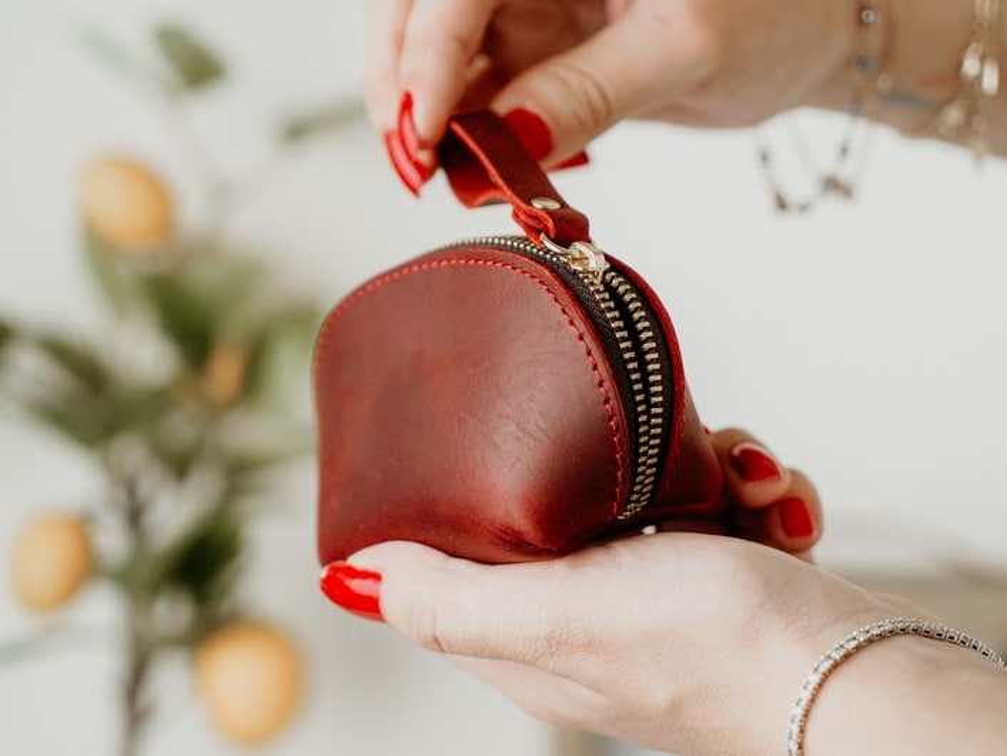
What is the direct line distance between the yellow lemon @ (248, 681) and the red leather pouch @ (502, 385)?
approximately 50.1 centimetres
Ignore everything else; how wide is the yellow lemon @ (248, 681)?
approximately 5.3 centimetres
width of the red leather pouch @ (502, 385)?
approximately 9.6 centimetres
Give me the range from the camera to the silver beaded bracelet @ (860, 644).
approximately 41.6 centimetres
